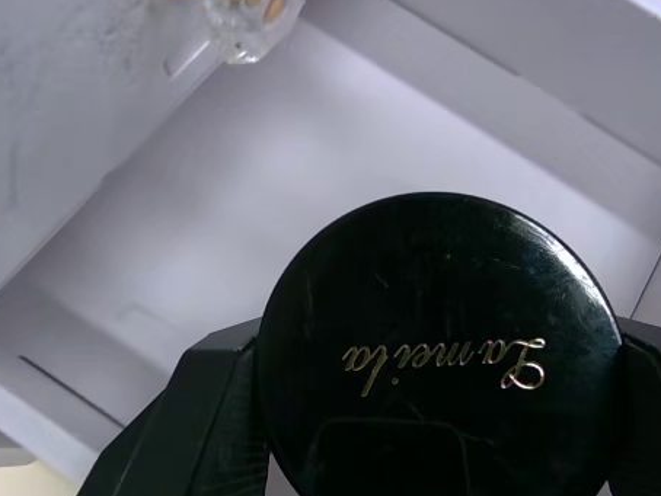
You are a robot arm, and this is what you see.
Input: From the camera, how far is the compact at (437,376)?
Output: Roughly 73 mm.
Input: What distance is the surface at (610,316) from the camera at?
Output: Roughly 74 mm.
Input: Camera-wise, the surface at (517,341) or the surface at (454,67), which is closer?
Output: It's the surface at (517,341).
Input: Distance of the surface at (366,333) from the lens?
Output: That's 75 mm.
